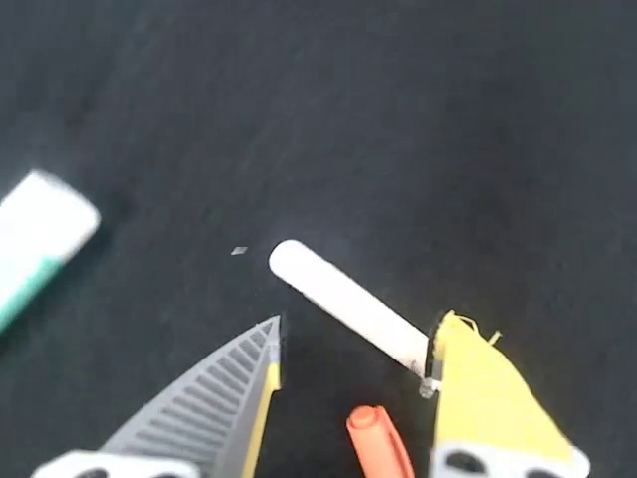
(1) Distance from camera to the point at (318, 106): does it exceed 0.3 m?
Solution: No
(2) Distance from camera to the point at (352, 354): does it exceed 0.1 m?
Solution: Yes
(3) Distance from camera to the point at (575, 219): does it exceed 0.071 m?
Solution: Yes
(4) Distance from camera to the point at (477, 75): does it exceed 0.2 m?
Solution: No
(5) Distance from camera to the point at (155, 69): does it exceed 0.076 m?
Solution: Yes
(6) Distance from camera to the point at (26, 294): does it exceed 0.3 m?
Solution: No
(7) How far back from the lens is the point at (351, 345)? Use metres. Reply in plain English.
Solution: Depth: 0.159 m.
(8) How far is the point at (352, 354) located from the point at (351, 345)? Use metres. Reply in plain English.
Solution: About 0.003 m.
